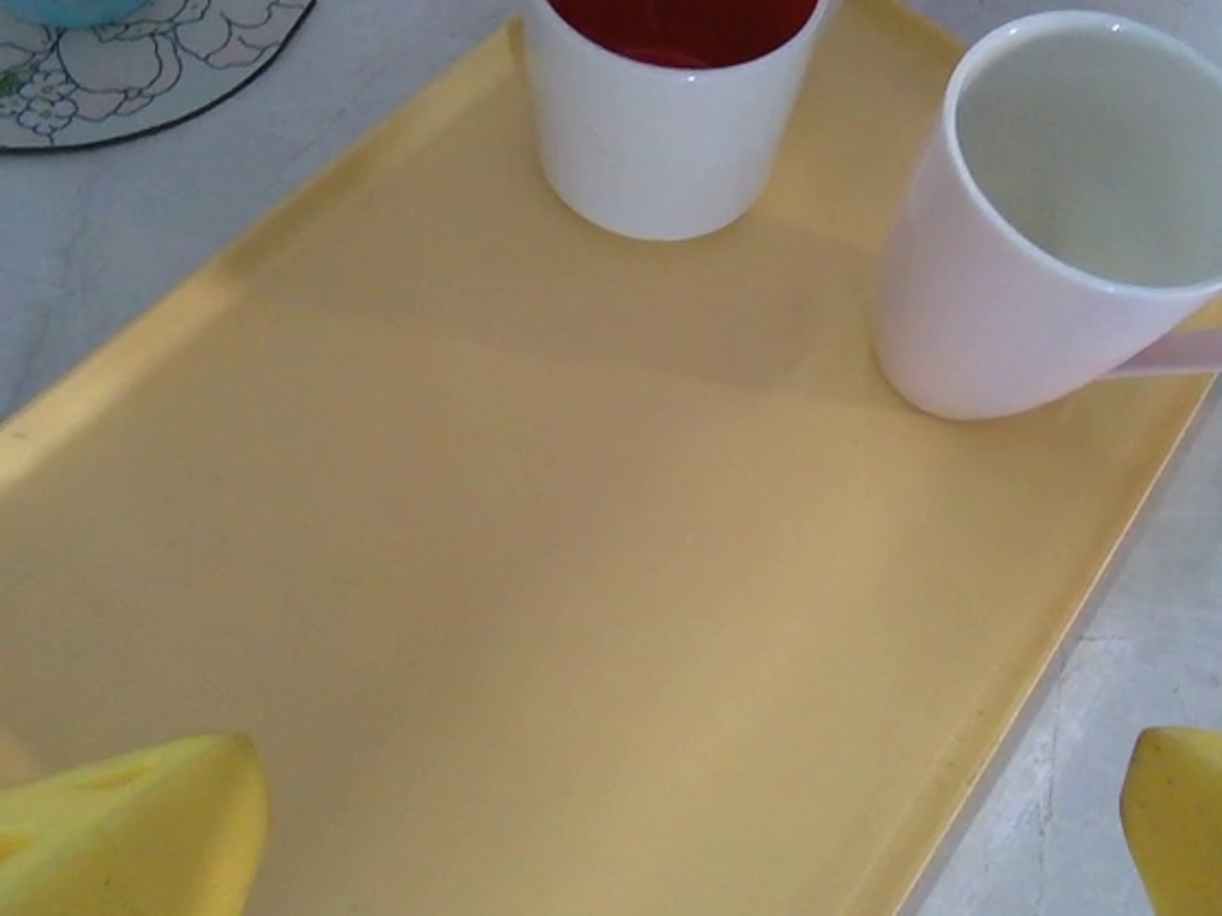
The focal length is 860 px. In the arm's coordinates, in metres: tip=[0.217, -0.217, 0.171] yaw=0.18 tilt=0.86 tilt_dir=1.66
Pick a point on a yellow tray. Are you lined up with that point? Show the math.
Yellow tray: pixel (624, 639)
Spot straight below the gripper: (631, 804)
Gap right in the image ~ -0.003 m
Gap up in the image ~ 0.043 m
Image right, in the arm's axes = (cos(yaw), sin(yaw)) = (cos(0.18), sin(0.18)) = (0.984, 0.179)
Image up, in the arm's axes = (-sin(yaw), cos(yaw)) = (-0.179, 0.984)
Move = gap right * image right + gap up * image up = -0.003 * (0.984, 0.179) + 0.043 * (-0.179, 0.984) = (-0.011, 0.042) m
Target = tip + move = (0.217, -0.217) + (-0.011, 0.042) = (0.206, -0.175) m
Distance to move = sqrt((-0.011)**2 + 0.042**2) = 0.043 m
Lined up (within 0.02 m)? 0.043 >= 0.02, so no
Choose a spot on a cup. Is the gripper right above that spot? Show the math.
Cup: pixel (1096, 191)
Spot straight below the gripper: (631, 804)
Gap right in the image ~ 0.120 m
Gap up in the image ~ 0.153 m
Image right, in the arm's axes = (cos(yaw), sin(yaw)) = (cos(0.18), sin(0.18)) = (0.984, 0.179)
Image up, in the arm's axes = (-sin(yaw), cos(yaw)) = (-0.179, 0.984)
Move = gap right * image right + gap up * image up = 0.120 * (0.984, 0.179) + 0.153 * (-0.179, 0.984) = (0.091, 0.172) m
Target = tip + move = (0.217, -0.217) + (0.091, 0.172) = (0.308, -0.045) m
Distance to move = sqrt(0.091**2 + 0.172**2) = 0.195 m
Lined up (within 0.02 m)? 0.195 >= 0.02, so no
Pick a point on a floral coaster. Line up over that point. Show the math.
Floral coaster: pixel (138, 75)
Spot straight below the gripper: (631, 804)
Gap right in the image ~ -0.176 m
Gap up in the image ~ 0.233 m
Image right, in the arm's axes = (cos(yaw), sin(yaw)) = (cos(0.18), sin(0.18)) = (0.984, 0.179)
Image up, in the arm's axes = (-sin(yaw), cos(yaw)) = (-0.179, 0.984)
Move = gap right * image right + gap up * image up = -0.176 * (0.984, 0.179) + 0.233 * (-0.179, 0.984) = (-0.215, 0.198) m
Target = tip + move = (0.217, -0.217) + (-0.215, 0.198) = (0.002, -0.019) m
Distance to move = sqrt((-0.215)**2 + 0.198**2) = 0.292 m
Already lined up (within 0.02 m)? 0.292 >= 0.02, so no
